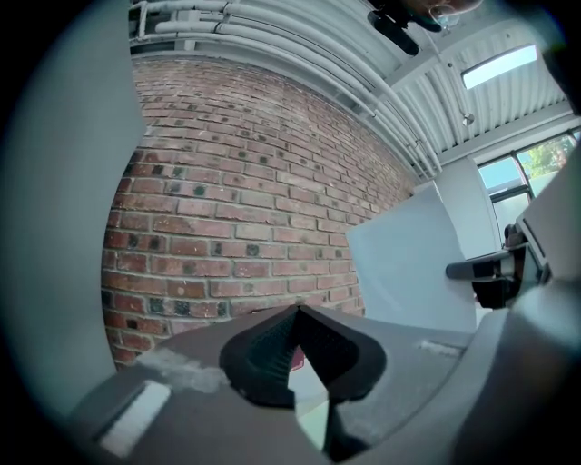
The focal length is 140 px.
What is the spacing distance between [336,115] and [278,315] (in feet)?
4.354

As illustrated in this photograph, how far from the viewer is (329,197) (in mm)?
613

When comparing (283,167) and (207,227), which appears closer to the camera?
(207,227)

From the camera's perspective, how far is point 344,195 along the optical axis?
2.191 feet

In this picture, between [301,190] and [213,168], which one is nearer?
[213,168]

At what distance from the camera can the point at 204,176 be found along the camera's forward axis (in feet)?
1.254

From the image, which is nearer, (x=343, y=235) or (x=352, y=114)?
(x=343, y=235)

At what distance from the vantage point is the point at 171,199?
325 millimetres

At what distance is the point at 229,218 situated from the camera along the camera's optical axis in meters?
0.398

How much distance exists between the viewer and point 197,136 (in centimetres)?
38.4

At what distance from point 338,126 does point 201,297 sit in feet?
4.051

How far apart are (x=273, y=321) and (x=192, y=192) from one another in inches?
17.72

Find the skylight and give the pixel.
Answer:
[495,64]

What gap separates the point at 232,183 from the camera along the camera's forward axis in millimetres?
423

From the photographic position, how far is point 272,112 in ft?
1.864

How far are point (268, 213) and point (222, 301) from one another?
0.309 m

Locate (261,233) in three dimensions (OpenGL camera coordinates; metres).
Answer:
(-0.103, 0.003, -0.438)

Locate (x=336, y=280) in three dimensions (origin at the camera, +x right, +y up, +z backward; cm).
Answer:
(17.7, -18.9, -54.1)
